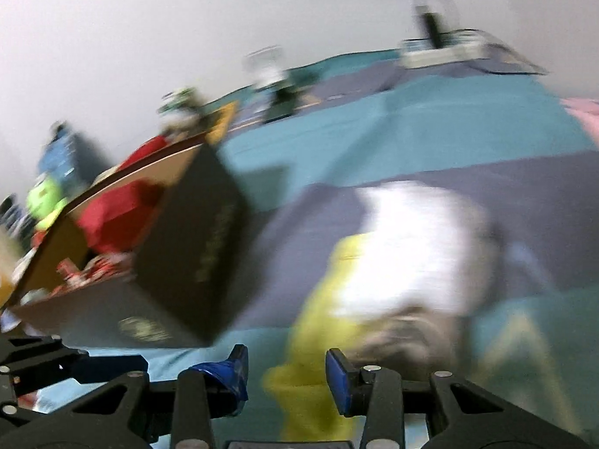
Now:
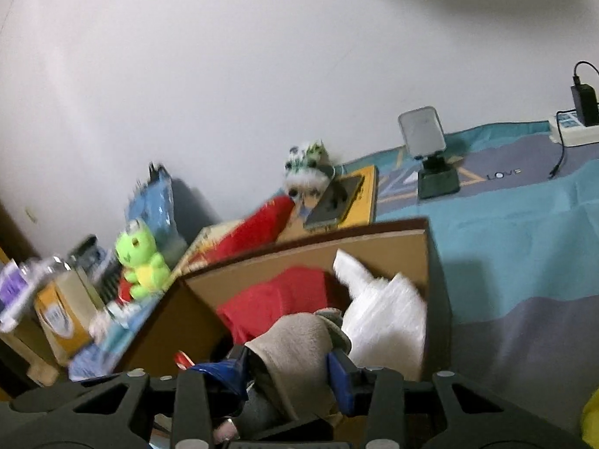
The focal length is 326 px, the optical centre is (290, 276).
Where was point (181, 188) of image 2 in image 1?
[83, 139]
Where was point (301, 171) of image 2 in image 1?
[175, 111]
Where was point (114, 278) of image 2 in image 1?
[32, 230]
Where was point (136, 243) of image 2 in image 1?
[44, 193]
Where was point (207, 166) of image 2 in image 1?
[101, 118]
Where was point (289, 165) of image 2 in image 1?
[166, 108]
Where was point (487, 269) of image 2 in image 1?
[291, 169]
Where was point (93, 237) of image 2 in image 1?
[11, 198]
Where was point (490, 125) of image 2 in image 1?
[340, 56]
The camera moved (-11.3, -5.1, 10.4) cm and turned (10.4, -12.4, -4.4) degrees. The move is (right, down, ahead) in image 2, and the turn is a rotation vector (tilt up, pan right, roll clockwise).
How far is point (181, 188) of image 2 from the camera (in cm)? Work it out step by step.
Same point in image 1: (83, 139)
Lens distortion: too large to triangulate
Depth by eye ≈ 82.4 cm
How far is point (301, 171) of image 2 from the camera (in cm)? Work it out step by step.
Same point in image 1: (175, 111)
Lens distortion: too large to triangulate
Depth by eye ≈ 61.1 cm
